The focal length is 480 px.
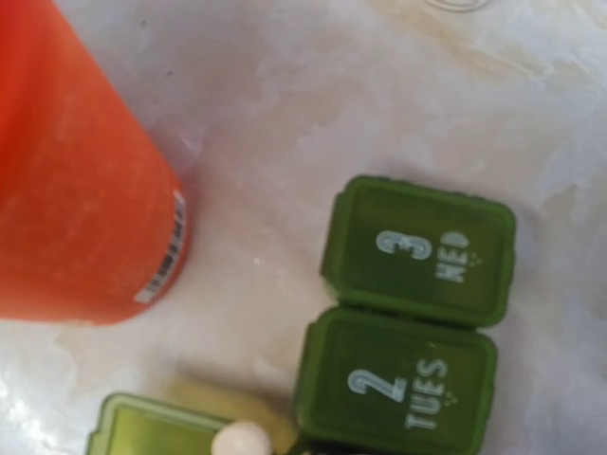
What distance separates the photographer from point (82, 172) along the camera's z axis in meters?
0.063

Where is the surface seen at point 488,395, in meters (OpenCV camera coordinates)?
(0.041, 0.036, 0.096)

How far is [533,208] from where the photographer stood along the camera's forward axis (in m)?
0.131

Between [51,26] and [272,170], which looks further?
[272,170]

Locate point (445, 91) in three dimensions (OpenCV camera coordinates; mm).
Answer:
(44, -41, 139)

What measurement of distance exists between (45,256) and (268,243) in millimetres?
71

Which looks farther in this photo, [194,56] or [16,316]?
[194,56]

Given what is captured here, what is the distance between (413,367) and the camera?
0.098 m

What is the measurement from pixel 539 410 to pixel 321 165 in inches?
3.57

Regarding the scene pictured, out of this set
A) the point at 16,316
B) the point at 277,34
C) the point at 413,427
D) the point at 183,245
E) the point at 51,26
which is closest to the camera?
the point at 51,26

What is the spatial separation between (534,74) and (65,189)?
14.0 centimetres

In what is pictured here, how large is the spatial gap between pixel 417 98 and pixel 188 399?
106 mm

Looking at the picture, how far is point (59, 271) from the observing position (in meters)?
0.069

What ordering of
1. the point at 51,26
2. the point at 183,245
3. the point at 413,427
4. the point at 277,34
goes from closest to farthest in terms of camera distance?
1. the point at 51,26
2. the point at 413,427
3. the point at 183,245
4. the point at 277,34

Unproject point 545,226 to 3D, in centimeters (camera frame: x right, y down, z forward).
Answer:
(7.1, 0.0, 13.0)

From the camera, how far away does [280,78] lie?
0.140 m

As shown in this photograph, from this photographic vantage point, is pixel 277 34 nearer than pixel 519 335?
No

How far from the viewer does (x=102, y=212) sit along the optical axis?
0.237 ft

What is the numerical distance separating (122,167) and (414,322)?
0.066 m

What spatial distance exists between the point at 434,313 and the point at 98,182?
71 millimetres

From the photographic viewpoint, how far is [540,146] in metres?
0.135

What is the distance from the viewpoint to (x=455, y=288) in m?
0.100

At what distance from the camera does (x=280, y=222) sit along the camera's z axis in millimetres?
130
